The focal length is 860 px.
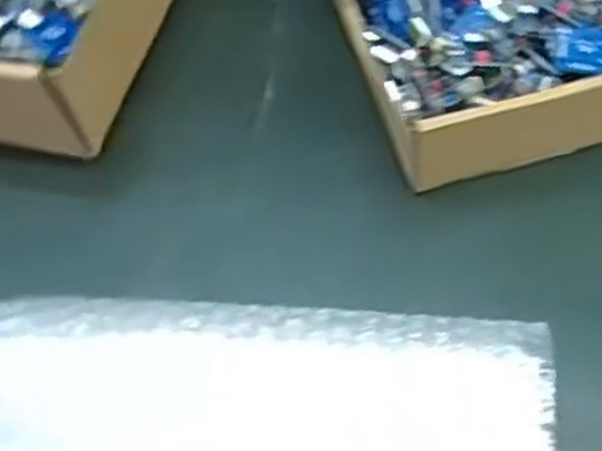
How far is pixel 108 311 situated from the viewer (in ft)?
1.233

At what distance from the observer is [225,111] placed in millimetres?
471

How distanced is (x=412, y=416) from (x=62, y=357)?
0.453 feet

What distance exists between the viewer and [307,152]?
18.13 inches

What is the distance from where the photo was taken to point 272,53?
48.4 cm

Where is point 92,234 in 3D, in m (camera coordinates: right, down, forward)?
(-0.098, 0.004, 0.443)

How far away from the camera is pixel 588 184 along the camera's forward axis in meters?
0.437

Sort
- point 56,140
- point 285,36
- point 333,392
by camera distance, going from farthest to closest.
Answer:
1. point 285,36
2. point 56,140
3. point 333,392

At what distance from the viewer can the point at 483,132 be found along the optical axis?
423 millimetres

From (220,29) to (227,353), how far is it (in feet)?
0.702

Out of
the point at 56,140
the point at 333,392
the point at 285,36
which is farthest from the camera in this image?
the point at 285,36

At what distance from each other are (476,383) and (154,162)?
209 millimetres

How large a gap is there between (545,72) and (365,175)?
0.108 meters

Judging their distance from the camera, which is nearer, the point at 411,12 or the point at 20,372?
the point at 20,372

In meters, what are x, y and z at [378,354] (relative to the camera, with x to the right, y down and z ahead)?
(0.032, 0.052, 0.349)

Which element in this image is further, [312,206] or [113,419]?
[312,206]

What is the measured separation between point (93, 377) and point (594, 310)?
0.799ft

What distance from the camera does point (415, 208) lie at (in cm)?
44.7

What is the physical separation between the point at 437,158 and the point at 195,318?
14.0cm

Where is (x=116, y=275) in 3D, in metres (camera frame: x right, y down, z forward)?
(-0.084, 0.023, 0.432)

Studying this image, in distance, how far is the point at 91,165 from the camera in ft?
1.502

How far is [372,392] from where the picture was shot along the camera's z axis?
0.342 meters
